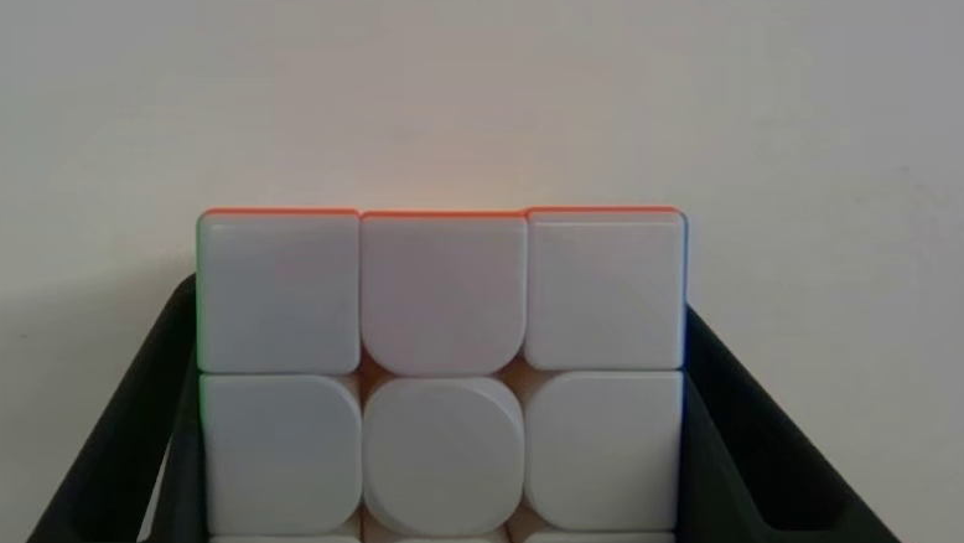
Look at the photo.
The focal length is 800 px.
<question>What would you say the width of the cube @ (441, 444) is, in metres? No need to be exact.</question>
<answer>0.02 metres</answer>
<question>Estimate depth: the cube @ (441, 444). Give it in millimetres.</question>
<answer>101 millimetres</answer>
